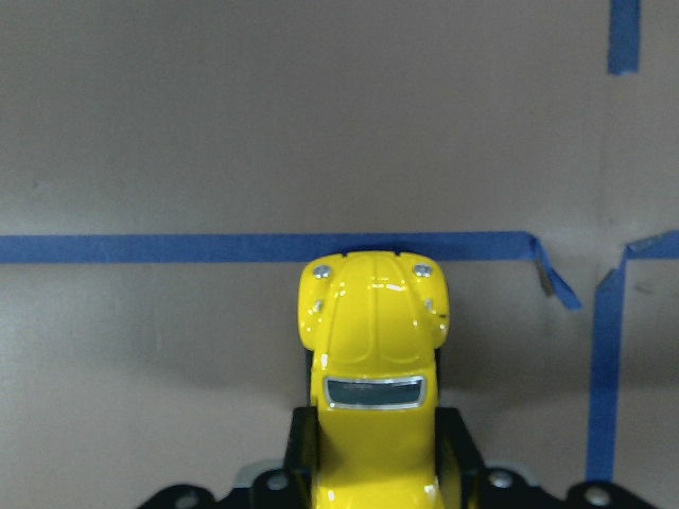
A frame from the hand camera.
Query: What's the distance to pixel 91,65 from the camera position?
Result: approx. 17.0cm
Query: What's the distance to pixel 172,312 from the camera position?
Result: approx. 18.0cm
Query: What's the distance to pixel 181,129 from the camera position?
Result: approx. 17.2cm
